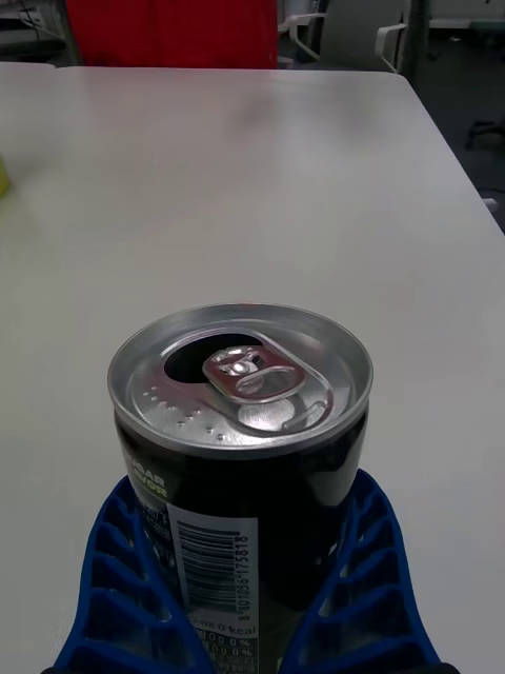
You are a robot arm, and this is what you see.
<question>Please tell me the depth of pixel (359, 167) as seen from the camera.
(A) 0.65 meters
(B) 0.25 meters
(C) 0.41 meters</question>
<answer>(C)</answer>
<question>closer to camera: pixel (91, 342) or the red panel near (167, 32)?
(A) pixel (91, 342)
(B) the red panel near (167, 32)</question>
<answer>(A)</answer>
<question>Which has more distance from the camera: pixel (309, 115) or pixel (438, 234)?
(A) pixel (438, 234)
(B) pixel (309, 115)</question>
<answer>(B)</answer>
